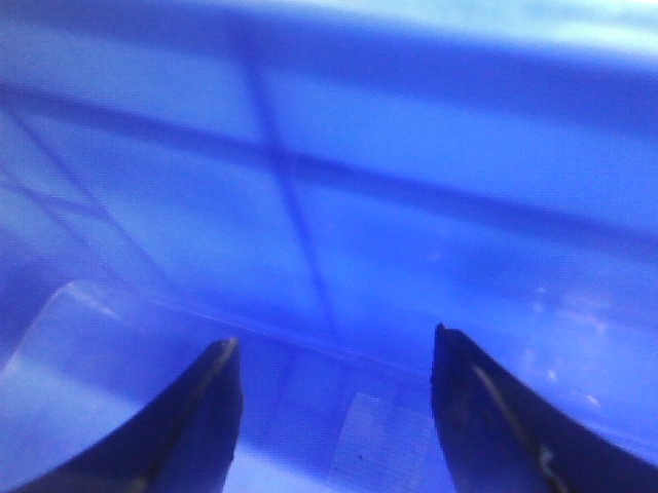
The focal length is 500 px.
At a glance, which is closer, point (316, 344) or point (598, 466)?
point (598, 466)

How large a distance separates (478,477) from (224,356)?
52 mm

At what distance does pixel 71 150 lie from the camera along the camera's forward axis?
116 millimetres

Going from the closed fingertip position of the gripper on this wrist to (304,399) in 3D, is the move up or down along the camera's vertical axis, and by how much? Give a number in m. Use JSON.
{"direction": "down", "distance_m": 0.030}

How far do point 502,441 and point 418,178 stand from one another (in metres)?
0.042

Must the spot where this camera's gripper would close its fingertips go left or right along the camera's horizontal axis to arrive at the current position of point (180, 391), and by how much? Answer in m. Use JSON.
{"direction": "left", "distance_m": 0.028}

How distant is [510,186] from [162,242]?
107mm

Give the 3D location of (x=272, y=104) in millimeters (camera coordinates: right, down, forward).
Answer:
(-8, -20, 78)

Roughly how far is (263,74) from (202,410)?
56 mm

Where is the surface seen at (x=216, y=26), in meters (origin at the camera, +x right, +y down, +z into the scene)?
(-0.015, -0.028, 0.068)

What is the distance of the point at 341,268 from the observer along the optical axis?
12.2 centimetres

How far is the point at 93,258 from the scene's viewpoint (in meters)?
0.191

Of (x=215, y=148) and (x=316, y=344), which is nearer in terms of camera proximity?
(x=215, y=148)

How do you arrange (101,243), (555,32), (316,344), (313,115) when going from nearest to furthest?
(555,32) → (313,115) → (101,243) → (316,344)

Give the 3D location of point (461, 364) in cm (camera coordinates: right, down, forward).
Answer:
(2.5, 2.4, 9.5)

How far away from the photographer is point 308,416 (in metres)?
0.189

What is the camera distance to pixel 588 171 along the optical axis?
6.8cm

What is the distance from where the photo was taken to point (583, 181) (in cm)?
6.9

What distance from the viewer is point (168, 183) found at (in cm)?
11.4

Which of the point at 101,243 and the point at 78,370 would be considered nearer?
the point at 101,243

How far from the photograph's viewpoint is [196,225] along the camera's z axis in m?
0.129

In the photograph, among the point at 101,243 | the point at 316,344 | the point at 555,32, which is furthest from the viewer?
the point at 316,344

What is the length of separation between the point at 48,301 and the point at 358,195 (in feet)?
0.594

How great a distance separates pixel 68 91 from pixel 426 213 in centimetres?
7.0

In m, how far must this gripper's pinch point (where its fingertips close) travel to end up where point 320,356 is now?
0.083

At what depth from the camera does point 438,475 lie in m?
0.175

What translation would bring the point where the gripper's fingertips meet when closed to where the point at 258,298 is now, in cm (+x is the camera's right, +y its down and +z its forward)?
(-2.5, -1.1, 5.0)
